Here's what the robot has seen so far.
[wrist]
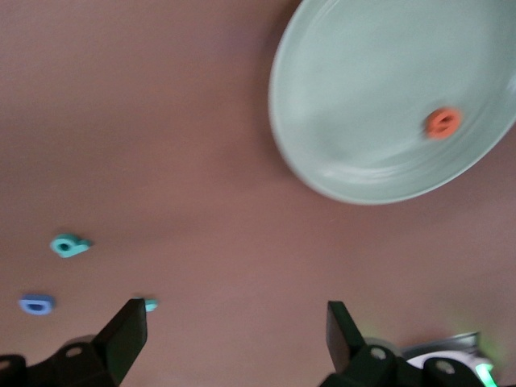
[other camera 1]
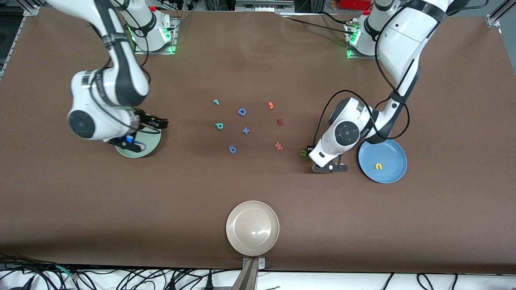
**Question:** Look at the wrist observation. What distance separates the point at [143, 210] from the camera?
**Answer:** 12.0 in

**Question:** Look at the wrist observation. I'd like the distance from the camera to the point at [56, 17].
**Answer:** 8.3 in

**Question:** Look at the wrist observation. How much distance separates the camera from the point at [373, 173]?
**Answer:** 11.3 in

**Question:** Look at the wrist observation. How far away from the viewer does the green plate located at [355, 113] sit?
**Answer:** 10.1 in

